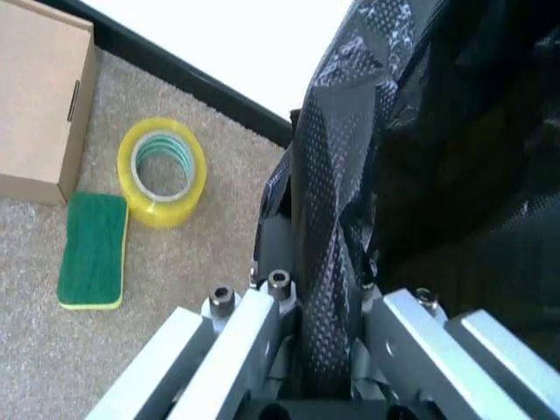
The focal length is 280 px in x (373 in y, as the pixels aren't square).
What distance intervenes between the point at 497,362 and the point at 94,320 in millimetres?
416

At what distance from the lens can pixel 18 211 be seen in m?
0.355

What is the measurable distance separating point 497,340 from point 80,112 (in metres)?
0.468

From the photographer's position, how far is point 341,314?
0.083 metres

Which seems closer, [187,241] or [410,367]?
[410,367]

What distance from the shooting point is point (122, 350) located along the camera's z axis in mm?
363

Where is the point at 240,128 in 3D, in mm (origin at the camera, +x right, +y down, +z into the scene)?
(-71, -117, 531)

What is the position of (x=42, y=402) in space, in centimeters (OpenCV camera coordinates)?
(-26.4, 15.9, 31.5)

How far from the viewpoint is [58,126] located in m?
0.351

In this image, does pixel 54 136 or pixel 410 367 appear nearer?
pixel 410 367

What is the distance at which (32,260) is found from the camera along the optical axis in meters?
0.348

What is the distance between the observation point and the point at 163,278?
0.408 metres

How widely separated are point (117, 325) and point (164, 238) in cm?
10.6

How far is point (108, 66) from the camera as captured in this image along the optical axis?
45.7cm

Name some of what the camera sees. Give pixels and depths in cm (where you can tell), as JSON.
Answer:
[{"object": "tape roll", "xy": [163, 171], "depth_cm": 45.0}, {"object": "garbage bag", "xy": [410, 157]}]

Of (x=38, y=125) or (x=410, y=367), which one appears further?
(x=38, y=125)

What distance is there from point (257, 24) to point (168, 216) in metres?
0.238

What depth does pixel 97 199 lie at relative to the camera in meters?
0.375
